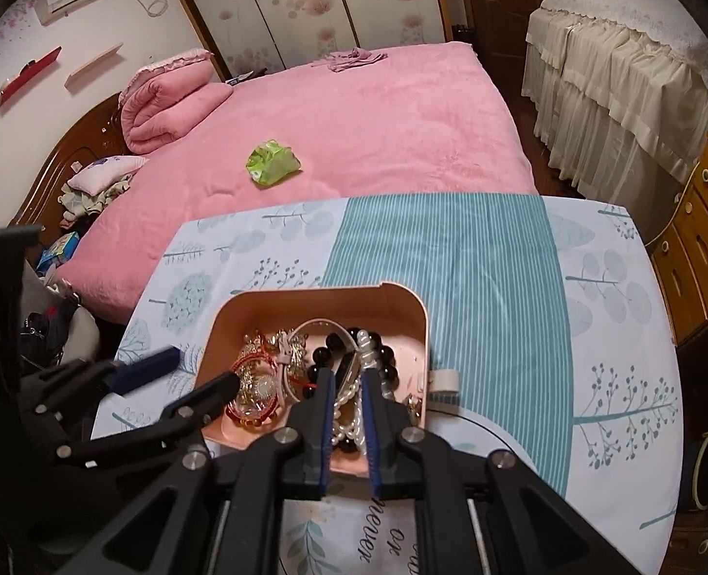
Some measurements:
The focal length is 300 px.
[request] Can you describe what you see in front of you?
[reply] I see black gripper arms over an open container of jewelry on a patterned tablecloth, with a bed, drawers and other furniture in the room around it.
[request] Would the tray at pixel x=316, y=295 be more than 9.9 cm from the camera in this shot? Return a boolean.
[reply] true
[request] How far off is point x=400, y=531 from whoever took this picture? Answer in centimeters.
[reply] 15.2 cm
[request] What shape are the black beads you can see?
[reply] They are round.
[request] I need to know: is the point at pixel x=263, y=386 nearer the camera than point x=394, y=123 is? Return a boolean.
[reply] true
